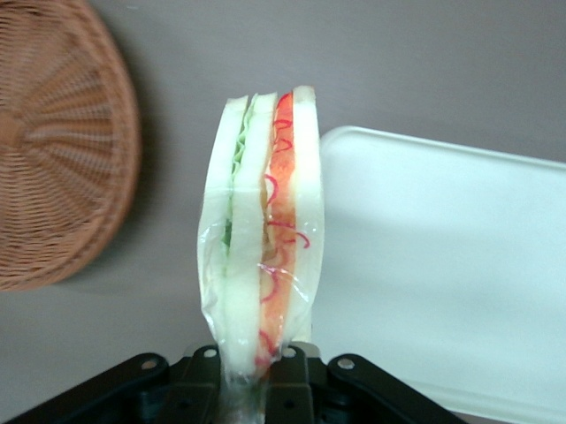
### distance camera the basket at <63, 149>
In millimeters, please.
330

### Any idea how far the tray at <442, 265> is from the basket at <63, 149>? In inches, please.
15.2

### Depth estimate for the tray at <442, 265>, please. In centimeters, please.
33.5

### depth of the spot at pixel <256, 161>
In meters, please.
0.144

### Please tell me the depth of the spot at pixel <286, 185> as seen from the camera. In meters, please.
0.137

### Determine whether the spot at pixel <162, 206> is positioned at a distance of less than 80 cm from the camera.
yep

